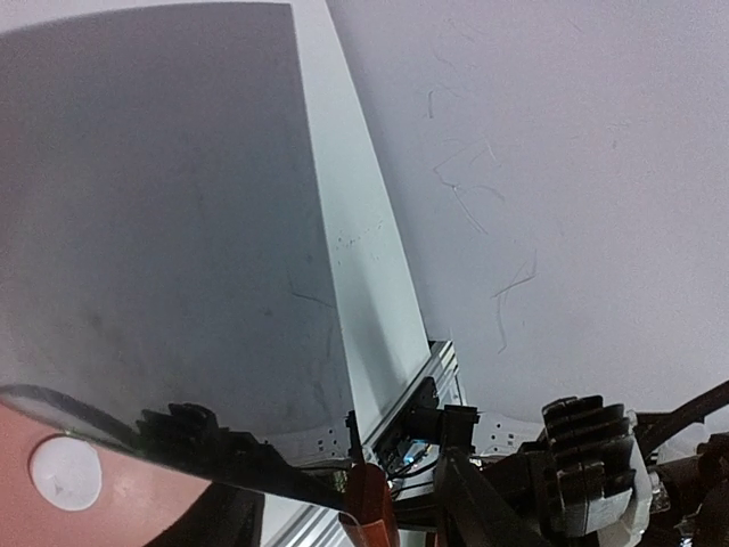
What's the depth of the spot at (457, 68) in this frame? 54.0 centimetres from the camera.
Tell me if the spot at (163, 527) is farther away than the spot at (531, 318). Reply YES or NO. NO
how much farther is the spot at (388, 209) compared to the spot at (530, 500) Just about 52.0 centimetres.
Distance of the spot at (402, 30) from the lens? Close to 55.8 centimetres.
